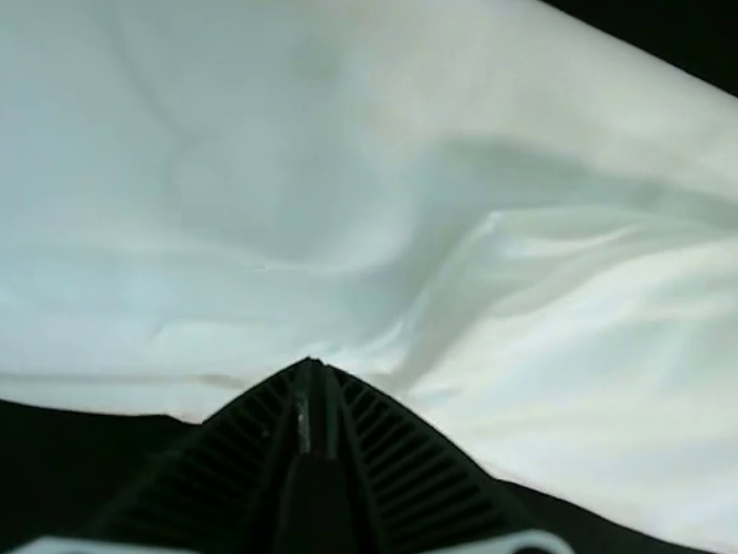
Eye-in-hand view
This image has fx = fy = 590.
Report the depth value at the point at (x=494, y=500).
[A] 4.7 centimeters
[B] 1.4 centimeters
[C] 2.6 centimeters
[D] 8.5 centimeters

[D]

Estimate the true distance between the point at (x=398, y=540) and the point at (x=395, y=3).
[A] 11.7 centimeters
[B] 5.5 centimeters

[A]

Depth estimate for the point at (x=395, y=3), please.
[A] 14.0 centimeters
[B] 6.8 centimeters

[A]

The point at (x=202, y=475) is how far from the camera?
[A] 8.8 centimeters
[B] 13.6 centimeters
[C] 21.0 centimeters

[A]

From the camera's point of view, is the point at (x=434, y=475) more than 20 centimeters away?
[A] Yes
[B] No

[B]

